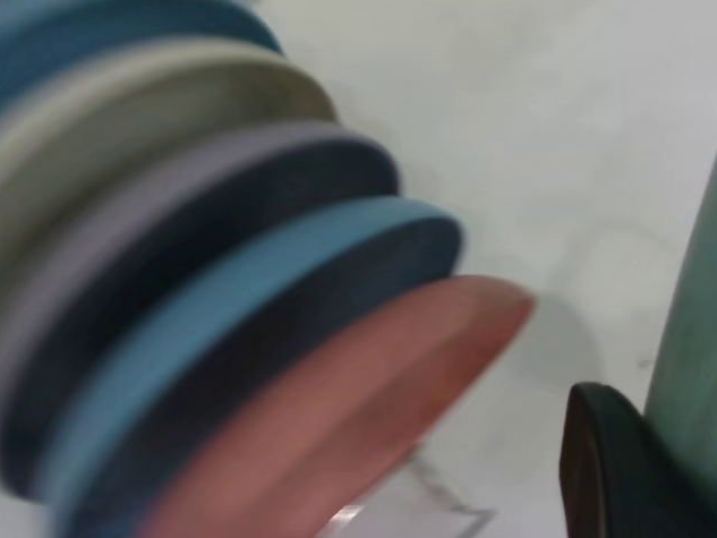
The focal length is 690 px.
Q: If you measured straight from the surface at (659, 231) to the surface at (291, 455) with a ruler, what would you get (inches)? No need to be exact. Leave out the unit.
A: 14
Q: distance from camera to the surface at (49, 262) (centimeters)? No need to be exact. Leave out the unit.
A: 18
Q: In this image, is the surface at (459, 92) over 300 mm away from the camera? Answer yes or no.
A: Yes.
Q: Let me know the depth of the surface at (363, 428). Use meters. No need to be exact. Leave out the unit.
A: 0.17
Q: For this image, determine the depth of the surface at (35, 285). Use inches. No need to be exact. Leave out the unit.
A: 7
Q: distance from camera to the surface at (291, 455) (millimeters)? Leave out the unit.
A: 161
